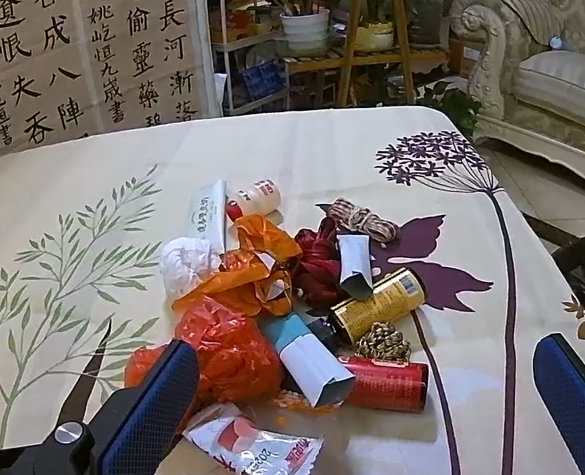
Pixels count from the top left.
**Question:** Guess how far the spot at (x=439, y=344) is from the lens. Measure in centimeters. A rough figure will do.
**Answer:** 21 cm

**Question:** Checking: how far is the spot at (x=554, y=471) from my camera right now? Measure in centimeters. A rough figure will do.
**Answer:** 14 cm

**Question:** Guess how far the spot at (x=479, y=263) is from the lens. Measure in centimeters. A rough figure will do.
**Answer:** 26 cm

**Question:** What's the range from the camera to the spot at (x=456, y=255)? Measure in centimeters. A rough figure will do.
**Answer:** 27 cm

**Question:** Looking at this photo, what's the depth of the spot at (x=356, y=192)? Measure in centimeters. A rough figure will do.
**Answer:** 34 cm

